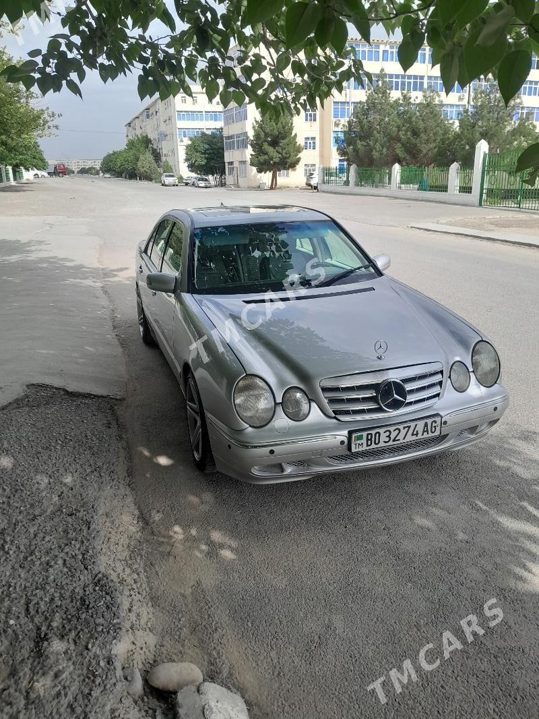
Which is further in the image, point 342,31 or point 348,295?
point 348,295

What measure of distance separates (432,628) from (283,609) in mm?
669

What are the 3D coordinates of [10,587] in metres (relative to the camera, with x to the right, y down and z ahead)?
(-1.18, 1.04, 2.54)

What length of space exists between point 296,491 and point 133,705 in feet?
5.61

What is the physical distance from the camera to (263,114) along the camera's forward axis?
539 cm

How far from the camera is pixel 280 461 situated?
9.91ft

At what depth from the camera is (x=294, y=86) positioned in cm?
574

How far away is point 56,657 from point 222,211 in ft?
12.8

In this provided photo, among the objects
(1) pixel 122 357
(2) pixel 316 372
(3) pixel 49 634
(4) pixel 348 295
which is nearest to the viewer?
(3) pixel 49 634

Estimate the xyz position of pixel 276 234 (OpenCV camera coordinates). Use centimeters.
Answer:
(6, -102, 457)

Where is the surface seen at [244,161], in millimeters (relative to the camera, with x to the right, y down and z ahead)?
(-3250, -25438, 71625)

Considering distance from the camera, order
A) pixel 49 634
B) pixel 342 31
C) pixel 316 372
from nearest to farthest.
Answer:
pixel 342 31 < pixel 49 634 < pixel 316 372

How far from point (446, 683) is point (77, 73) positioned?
4.59 metres

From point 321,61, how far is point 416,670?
16.5ft

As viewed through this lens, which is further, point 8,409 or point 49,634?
point 8,409

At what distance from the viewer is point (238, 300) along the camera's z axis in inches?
155

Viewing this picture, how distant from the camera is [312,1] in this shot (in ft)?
5.77

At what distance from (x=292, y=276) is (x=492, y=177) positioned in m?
25.7

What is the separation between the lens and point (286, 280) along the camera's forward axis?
4215 millimetres

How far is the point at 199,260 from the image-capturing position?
4312 millimetres

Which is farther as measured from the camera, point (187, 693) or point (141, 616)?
point (141, 616)

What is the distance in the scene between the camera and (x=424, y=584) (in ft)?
8.91

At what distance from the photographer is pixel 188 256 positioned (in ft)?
14.3
